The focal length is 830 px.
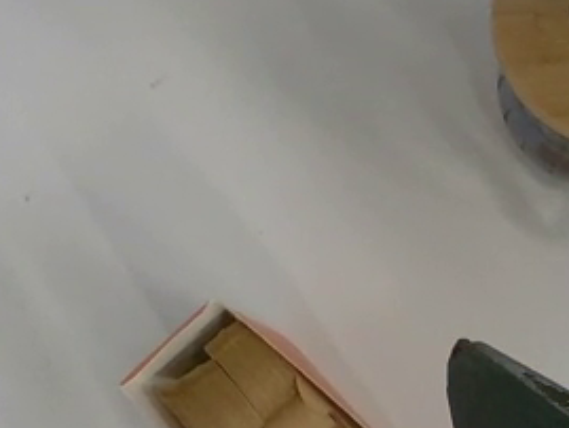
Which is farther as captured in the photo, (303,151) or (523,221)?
(303,151)

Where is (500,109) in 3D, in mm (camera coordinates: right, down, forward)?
(112, -54, 445)

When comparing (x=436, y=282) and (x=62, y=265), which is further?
(x=62, y=265)

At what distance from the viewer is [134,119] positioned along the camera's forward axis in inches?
19.49

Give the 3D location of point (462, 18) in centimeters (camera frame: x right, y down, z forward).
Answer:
(9.5, -10.5, 46.3)

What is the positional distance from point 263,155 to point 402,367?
14.0 centimetres

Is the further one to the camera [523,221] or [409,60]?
[409,60]

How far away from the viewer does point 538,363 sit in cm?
41.5

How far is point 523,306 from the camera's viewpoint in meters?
0.42

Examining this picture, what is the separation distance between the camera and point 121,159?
491 millimetres

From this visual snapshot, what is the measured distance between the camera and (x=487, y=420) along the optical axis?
131 mm

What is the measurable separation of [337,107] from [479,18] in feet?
0.29

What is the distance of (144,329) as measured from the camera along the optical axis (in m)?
0.47

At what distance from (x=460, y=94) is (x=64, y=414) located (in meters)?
0.28

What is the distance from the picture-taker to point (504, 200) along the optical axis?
1.431 feet

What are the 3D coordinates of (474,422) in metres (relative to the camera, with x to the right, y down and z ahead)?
(0.031, 0.035, 0.138)

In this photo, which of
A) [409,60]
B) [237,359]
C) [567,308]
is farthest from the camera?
[409,60]

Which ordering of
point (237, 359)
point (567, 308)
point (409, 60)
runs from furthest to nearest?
point (409, 60)
point (567, 308)
point (237, 359)

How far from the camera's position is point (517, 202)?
17.09 inches

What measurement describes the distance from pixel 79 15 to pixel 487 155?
0.866 feet

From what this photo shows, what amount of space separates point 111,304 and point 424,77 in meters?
0.22

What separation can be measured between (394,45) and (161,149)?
0.474ft

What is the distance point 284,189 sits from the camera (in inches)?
18.28
